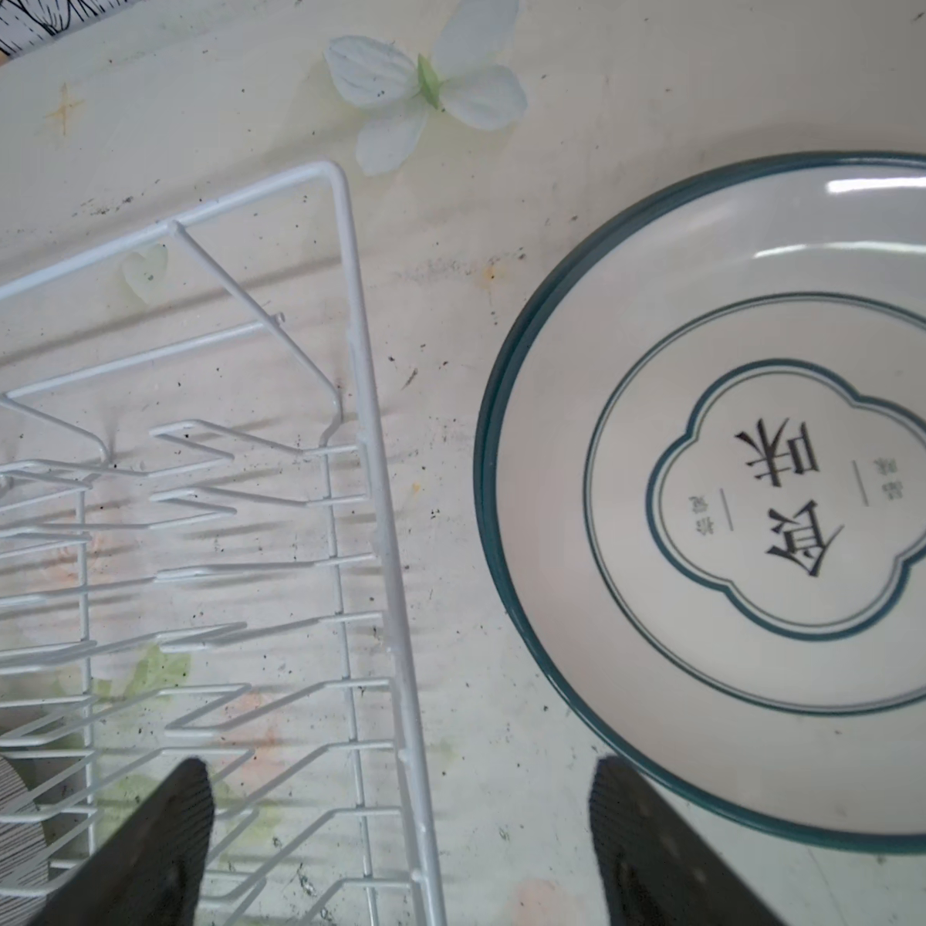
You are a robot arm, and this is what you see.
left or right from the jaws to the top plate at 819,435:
right
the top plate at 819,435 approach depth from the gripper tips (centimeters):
10
